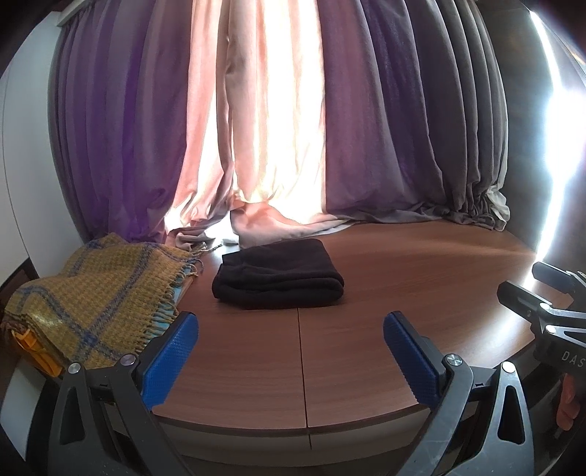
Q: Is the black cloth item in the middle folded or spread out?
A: Folded
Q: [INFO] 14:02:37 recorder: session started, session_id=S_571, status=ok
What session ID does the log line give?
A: S_571
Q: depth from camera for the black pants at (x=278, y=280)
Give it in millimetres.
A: 459 millimeters
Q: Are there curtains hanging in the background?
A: Yes, there are curtains hanging in the background.
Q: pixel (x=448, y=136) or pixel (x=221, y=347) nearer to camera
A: pixel (x=221, y=347)
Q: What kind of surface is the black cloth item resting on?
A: It is resting on a brown wooden table.
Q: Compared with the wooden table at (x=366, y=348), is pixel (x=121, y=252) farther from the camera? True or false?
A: true
